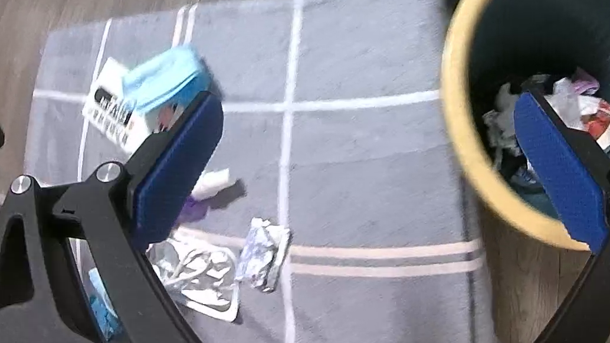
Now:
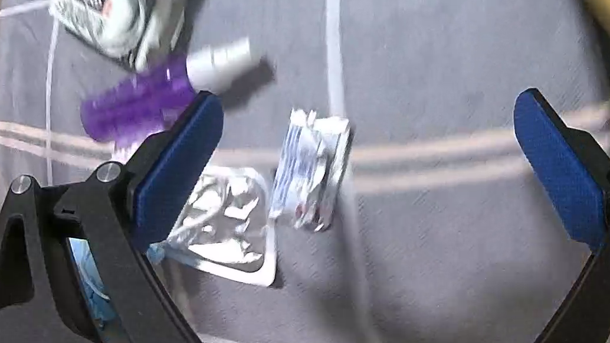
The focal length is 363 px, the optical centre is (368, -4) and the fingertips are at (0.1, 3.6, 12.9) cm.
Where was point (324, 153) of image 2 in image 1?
[272, 246]
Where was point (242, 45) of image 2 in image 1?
[224, 173]
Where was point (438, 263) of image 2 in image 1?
[341, 323]
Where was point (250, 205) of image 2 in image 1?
[224, 270]
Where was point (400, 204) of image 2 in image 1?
[319, 283]
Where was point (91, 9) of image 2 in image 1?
[118, 123]
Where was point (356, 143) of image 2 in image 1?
[293, 243]
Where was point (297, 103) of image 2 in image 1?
[257, 213]
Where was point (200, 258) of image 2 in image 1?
[188, 299]
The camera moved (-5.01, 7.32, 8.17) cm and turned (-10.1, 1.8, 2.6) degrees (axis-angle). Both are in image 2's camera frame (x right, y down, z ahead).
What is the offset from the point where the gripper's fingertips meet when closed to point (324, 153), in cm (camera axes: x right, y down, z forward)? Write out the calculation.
Match in image 1: (272, 246)
Lens distortion: too large to triangulate
Depth by eye ≈ 16.5 cm
Right of the camera ≈ -2.1 cm
Down from the camera ≈ 7.7 cm
From the fingertips = (right, down, depth) - fingertips = (-2.1, 7.7, 16.5) - (0.1, 3.6, 12.9) = (-2.2, 4.1, 3.6) cm
Is that point where the fingertips would close? no
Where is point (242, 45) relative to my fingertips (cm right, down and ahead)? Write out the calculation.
Match in image 1: (224, 173)
Lens distortion: too large to triangulate
Depth by eye ≈ 17.5 cm
Right of the camera ≈ -6.3 cm
Down from the camera ≈ 2.5 cm
From the fingertips = (right, down, depth) - fingertips = (-6.3, 2.5, 17.5) - (0.1, 3.6, 12.9) = (-6.4, -1.1, 4.6) cm
Is that point where the fingertips would close? no
